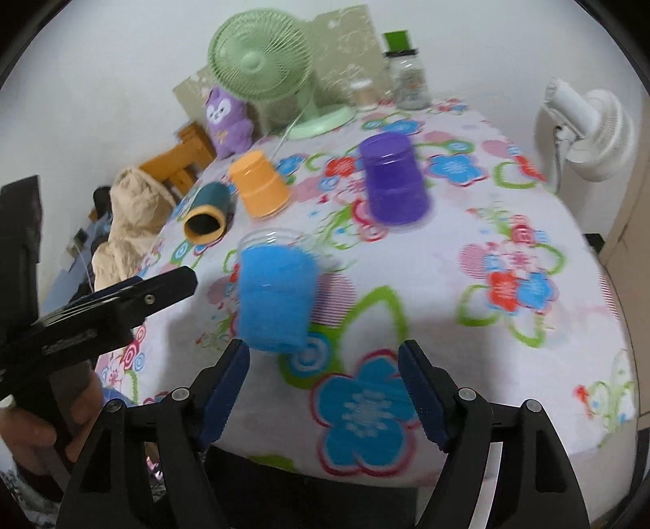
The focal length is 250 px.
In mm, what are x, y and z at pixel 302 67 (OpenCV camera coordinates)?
(-37, -387, 336)

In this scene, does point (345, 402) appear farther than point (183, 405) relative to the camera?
Yes

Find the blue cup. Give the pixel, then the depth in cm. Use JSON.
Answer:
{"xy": [276, 301], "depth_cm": 17.3}

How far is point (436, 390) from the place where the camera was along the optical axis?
73 millimetres

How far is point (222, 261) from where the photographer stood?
31.1 cm

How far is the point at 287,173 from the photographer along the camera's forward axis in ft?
1.299

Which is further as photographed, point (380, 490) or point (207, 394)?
point (380, 490)

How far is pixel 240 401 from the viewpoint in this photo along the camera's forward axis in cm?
18.5

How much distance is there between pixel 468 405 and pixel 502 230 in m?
0.198

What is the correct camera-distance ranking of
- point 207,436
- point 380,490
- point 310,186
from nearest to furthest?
1. point 207,436
2. point 380,490
3. point 310,186

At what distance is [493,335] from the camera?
14.7 centimetres

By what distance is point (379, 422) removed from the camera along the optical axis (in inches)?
5.65

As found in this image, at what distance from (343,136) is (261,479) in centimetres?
51.5

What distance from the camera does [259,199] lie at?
0.991ft

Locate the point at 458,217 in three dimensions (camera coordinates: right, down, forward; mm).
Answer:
(135, -61, 219)

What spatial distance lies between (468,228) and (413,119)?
31.9cm

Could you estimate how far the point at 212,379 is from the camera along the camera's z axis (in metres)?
0.081

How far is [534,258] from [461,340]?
4.29 inches
